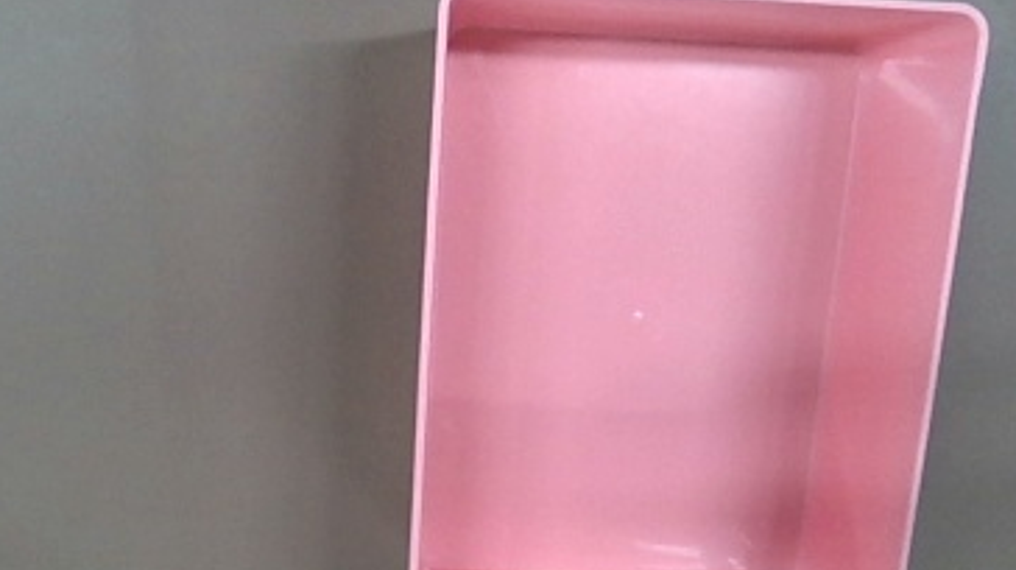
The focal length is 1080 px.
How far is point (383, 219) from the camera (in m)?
0.575
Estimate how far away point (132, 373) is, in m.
0.590
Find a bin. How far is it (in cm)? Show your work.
Location: (897, 339)
Endpoints: (423, 321), (939, 350)
Size in pixels = sqrt((939 - 423)^2 + (350 - 321)^2) = 517 px
Real size: about 25.3 cm
Distance = focal length * real size / size in pixels = 1080 * 25.3 / 517 = 52.9 cm
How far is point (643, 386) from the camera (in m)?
0.596
